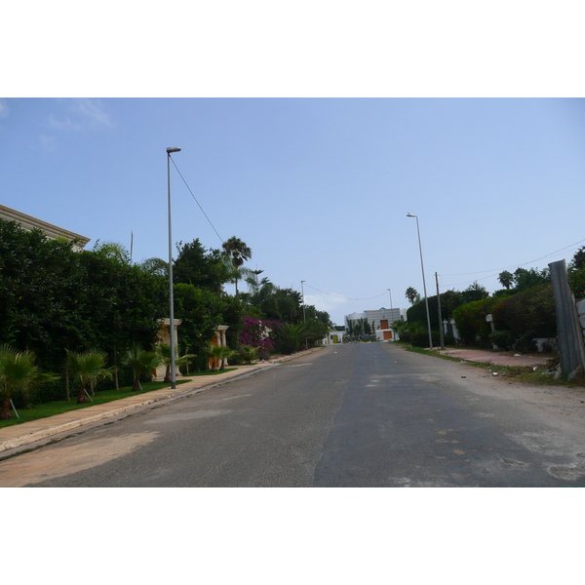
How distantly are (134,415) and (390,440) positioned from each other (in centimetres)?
781

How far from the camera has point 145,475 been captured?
6051mm

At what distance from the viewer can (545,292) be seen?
24.2 meters

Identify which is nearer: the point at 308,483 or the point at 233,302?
the point at 308,483

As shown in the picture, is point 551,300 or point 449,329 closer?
point 551,300

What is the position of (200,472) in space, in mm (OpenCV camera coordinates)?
(-1157, 2258, 5988)

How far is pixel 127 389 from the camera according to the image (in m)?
19.3

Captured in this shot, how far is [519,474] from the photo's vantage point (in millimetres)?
5199

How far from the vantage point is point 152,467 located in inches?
253

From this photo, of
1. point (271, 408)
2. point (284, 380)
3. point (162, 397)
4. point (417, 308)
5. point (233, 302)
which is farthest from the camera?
point (417, 308)

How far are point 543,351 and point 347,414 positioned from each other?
19710 millimetres

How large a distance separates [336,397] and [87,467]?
23.6 feet

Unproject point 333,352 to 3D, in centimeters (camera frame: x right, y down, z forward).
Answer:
(468, 678, 5391)

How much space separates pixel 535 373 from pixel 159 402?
11.8m

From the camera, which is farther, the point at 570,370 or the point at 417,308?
the point at 417,308

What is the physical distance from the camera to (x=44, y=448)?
891 cm

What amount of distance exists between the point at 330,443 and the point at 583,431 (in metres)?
3.78

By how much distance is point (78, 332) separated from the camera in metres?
15.7

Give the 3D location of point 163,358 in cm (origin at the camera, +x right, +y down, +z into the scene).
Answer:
(-567, 289, 2092)

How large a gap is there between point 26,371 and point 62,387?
15.6 feet

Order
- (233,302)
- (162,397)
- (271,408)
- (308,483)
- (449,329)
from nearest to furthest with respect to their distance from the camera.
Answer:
1. (308,483)
2. (271,408)
3. (162,397)
4. (233,302)
5. (449,329)

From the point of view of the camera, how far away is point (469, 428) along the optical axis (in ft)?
25.1

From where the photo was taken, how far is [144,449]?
767cm
